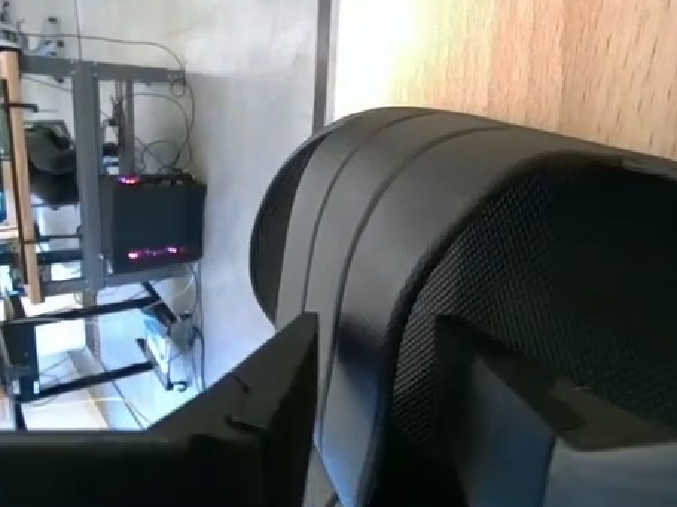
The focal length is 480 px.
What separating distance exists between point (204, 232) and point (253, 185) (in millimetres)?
724

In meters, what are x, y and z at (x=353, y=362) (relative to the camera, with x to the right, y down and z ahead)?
(0.003, 0.022, 0.100)

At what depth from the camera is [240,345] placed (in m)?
2.719

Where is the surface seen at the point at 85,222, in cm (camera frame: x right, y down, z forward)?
(-150.5, -18.6, 285.9)

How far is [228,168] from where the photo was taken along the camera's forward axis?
100.97 inches

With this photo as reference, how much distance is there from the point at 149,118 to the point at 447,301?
3.453 m

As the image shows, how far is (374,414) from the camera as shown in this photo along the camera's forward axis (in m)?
0.092

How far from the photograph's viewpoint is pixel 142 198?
2.783 meters

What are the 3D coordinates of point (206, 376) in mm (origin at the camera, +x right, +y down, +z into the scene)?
(-882, 822, 3205)

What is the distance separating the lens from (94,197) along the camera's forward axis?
2898 mm

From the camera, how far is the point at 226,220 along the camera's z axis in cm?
266.6

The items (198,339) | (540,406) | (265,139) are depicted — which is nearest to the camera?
(540,406)

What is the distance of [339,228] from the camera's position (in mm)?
111

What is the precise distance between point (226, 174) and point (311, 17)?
101.1 centimetres

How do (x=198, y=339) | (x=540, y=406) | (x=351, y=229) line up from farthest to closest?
(x=198, y=339), (x=351, y=229), (x=540, y=406)

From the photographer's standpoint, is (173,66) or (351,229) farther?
(173,66)

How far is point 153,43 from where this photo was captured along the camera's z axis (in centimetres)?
315.5

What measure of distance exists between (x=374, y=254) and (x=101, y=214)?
3.119 meters

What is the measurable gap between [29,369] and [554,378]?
11.293 feet

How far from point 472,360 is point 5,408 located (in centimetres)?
352.2

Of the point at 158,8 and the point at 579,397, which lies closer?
the point at 579,397

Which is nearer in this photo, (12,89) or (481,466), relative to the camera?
(481,466)

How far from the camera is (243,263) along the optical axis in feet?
8.419
